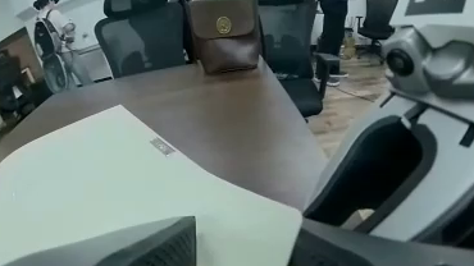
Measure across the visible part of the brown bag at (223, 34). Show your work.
True size ≈ 16.8 cm
Opposite edges: (192, 38), (260, 31)
Size in pixels = √((260 - 192)² + (38 - 31)²) = 68 px
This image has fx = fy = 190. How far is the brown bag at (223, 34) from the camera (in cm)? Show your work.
Depth = focal length × true size / size in pixels = 190 × 16.8 / 68 = 46.9 cm
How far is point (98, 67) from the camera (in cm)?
257.4
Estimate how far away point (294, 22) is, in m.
1.153
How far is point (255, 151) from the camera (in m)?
0.250
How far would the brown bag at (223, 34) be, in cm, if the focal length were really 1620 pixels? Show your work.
Depth = focal length × true size / size in pixels = 1620 × 16.8 / 68 = 400.2 cm
